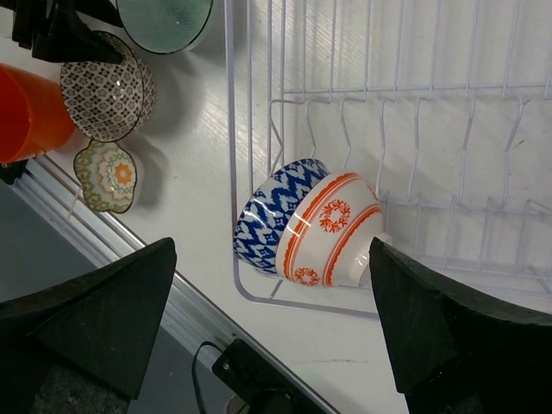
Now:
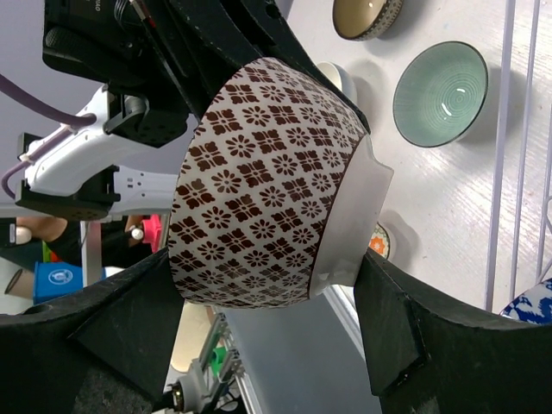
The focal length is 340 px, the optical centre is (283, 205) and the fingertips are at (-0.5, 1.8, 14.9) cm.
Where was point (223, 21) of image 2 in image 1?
out of view
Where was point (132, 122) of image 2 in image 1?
out of view
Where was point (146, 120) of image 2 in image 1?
out of view
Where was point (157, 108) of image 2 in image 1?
out of view
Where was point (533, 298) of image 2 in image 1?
[266, 190]
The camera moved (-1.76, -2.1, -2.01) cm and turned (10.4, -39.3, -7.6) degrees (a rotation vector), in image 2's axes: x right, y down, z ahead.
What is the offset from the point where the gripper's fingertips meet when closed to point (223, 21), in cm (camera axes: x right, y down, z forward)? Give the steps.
Same point in image 1: out of view, so can't triangulate
Depth by eye ≈ 16.5 cm
Right of the camera = (x − centre x) × depth / focal length = (223 − 283) × 16.5 / 340 = -2.9 cm
Down from the camera = (y − centre y) × depth / focal length = (21 − 205) × 16.5 / 340 = -8.9 cm
From the fingertips = (right, down, depth) − fingertips = (-2.9, -8.9, 16.5) − (-0.5, 1.8, 14.9) = (-2.4, -10.7, 1.6) cm
Would closing now pinch that exact spot? no
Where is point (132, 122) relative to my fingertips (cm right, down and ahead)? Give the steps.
Same point in image 1: out of view, so can't triangulate
Depth by eye ≈ 30.9 cm
Right of the camera = (x − centre x) × depth / focal length = (132 − 283) × 30.9 / 340 = -13.7 cm
Down from the camera = (y − centre y) × depth / focal length = (122 − 205) × 30.9 / 340 = -7.5 cm
From the fingertips = (right, down, depth) − fingertips = (-13.7, -7.5, 30.9) − (-0.5, 1.8, 14.9) = (-13.2, -9.3, 16.0) cm
Would closing now pinch that exact spot? no
